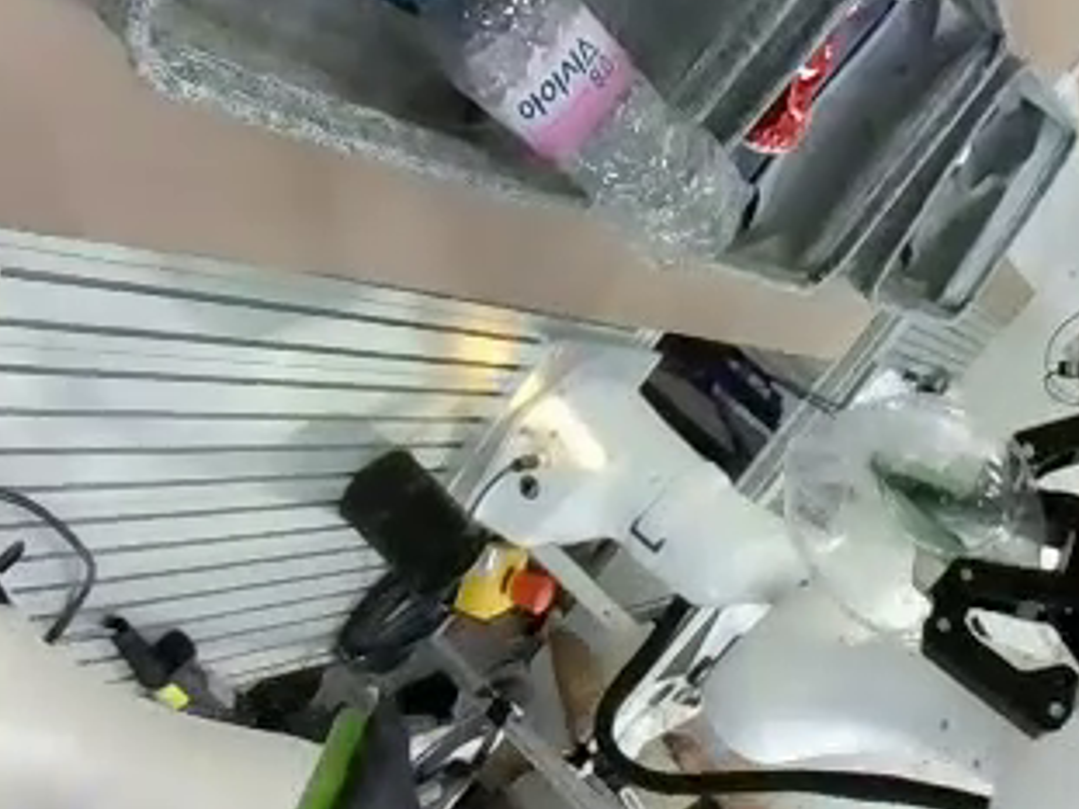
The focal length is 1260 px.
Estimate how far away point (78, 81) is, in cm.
36.3
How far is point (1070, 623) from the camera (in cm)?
40.6
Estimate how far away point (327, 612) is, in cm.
115.1
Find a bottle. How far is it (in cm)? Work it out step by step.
Pixel: (522, 50)
Edges: (521, 137), (610, 35)
Size in pixels = sqrt((610 - 521)**2 + (137 - 35)**2) = 135 px
True size ~ 4.8 cm
Distance = focal length * true size / size in pixels = 1260 * 4.8 / 135 = 44.8 cm
